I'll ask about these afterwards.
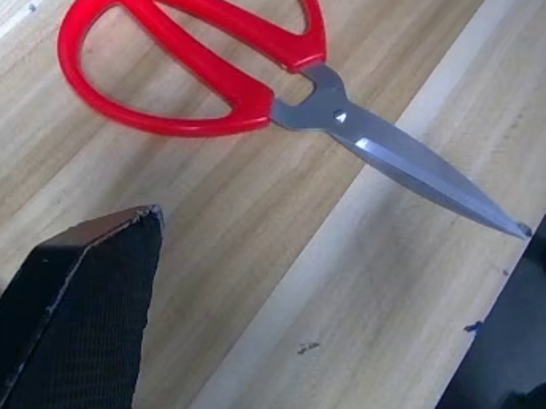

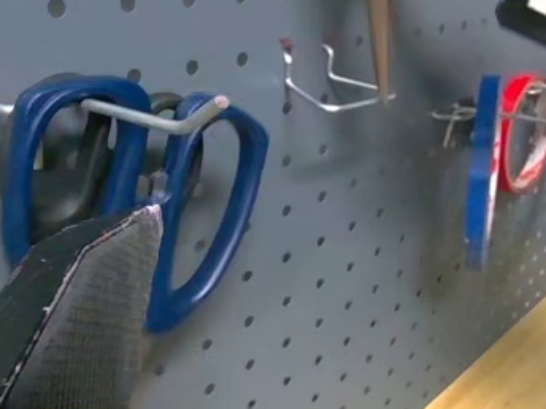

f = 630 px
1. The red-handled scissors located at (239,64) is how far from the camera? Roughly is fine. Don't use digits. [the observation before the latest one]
Twenty-one centimetres.
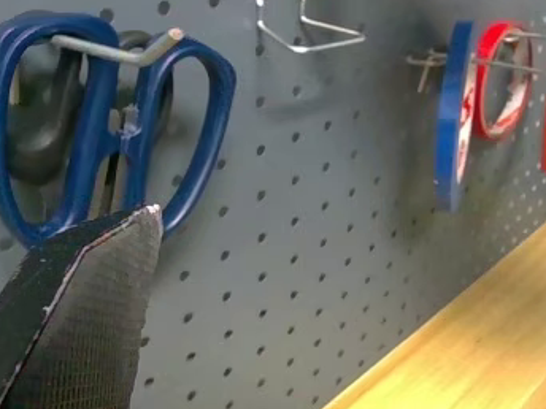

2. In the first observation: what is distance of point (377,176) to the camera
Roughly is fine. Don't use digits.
Nineteen centimetres.
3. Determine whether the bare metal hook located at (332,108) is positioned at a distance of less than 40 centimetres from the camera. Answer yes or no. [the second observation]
Yes.
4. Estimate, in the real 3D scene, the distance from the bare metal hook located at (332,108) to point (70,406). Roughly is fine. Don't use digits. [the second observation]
Twenty-three centimetres.
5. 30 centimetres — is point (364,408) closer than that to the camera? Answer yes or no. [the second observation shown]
No.
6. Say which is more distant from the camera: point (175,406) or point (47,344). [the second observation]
Point (175,406).
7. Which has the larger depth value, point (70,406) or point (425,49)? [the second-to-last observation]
Point (425,49).
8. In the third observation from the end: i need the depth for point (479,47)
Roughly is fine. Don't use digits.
Twenty-one centimetres.
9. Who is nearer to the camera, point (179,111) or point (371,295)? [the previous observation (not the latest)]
Point (179,111).
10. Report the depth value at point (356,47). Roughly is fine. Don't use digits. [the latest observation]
Thirty-two centimetres.
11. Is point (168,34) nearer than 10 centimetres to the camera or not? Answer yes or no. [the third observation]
No.
